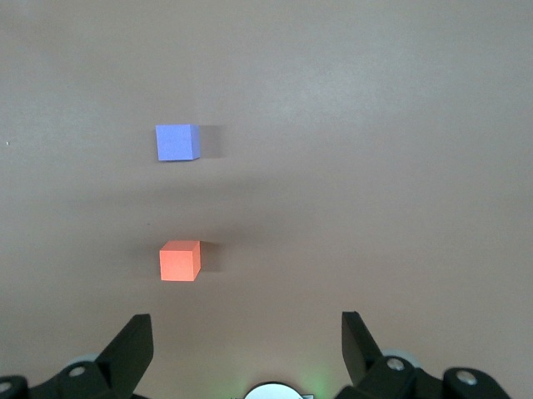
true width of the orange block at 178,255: 7.4 cm
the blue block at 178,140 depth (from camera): 54.6 cm
